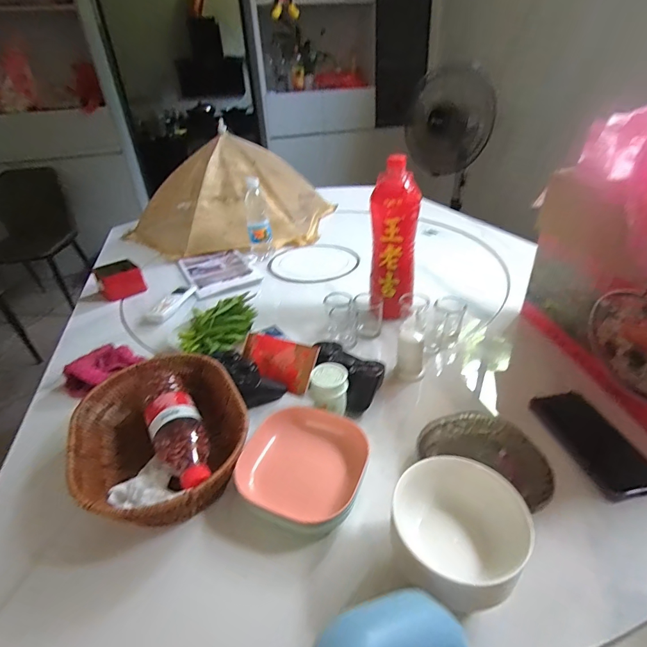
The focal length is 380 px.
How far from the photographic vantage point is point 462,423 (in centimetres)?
51.5

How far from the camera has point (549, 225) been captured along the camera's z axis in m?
0.662

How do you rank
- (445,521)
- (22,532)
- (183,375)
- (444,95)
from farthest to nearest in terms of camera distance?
(444,95) > (183,375) > (22,532) > (445,521)

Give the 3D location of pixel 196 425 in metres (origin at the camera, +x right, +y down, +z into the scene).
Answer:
(-0.167, 0.134, 0.505)

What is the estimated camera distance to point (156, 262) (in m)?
1.146

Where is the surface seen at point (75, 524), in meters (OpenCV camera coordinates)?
(-0.287, 0.233, 0.441)

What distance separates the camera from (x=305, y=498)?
1.440 ft

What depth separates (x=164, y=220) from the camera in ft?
4.766

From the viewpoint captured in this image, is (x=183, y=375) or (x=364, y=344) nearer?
(x=183, y=375)

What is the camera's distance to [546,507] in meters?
0.411

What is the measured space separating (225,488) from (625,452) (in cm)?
55.3

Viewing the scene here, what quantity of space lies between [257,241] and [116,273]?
0.371m

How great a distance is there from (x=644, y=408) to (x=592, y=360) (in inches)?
3.98

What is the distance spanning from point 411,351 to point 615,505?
30.6cm

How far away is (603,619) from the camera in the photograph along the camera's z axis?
332 millimetres

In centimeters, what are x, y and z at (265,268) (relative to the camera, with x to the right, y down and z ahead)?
(-16.8, -15.9, 110.9)

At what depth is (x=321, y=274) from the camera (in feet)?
3.818

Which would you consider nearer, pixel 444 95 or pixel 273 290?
pixel 273 290

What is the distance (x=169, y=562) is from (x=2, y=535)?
0.210 meters

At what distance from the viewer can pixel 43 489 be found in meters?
0.475

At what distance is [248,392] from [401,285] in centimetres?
37.6

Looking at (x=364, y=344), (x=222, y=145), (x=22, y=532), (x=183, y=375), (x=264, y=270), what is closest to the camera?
(x=22, y=532)

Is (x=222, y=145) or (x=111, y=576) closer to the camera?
(x=111, y=576)
